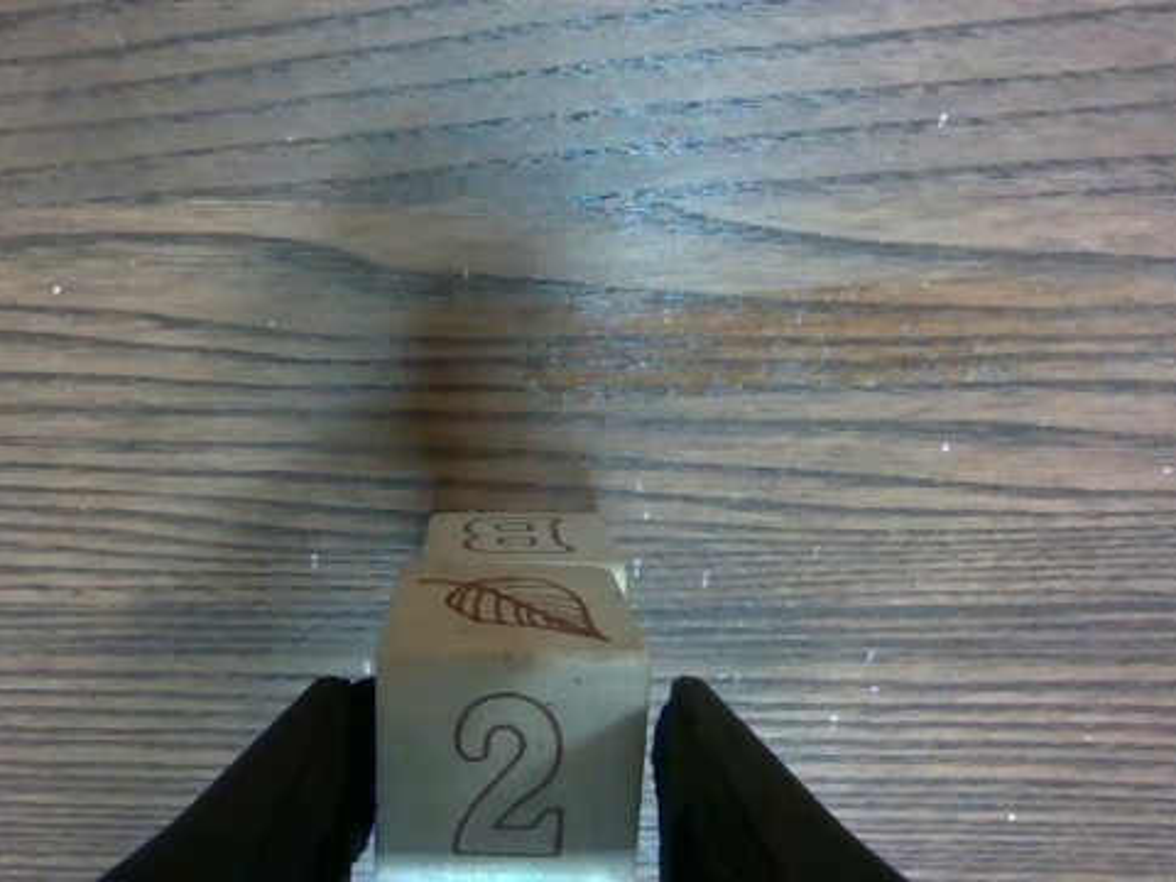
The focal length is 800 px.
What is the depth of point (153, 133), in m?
0.13
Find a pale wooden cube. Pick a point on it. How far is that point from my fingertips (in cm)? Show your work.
Where the fingertips would meet: pixel (483, 724), depth ≈ 9.5 cm
Pale wooden cube: pixel (513, 650), depth ≈ 8.8 cm
Ahead = object depth − fingertip depth = 8.8 − 9.5 = -0.7 cm
Right of the fingertips ≈ 0.3 cm
Down from the fingertips ≈ -1.1 cm
Straight-line distance = √(ahead² + right² + down²) = √((-0.7)² + 0.3² + (-1.1)²) = 1.3 cm
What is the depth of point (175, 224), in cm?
13.5
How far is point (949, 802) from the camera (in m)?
0.15
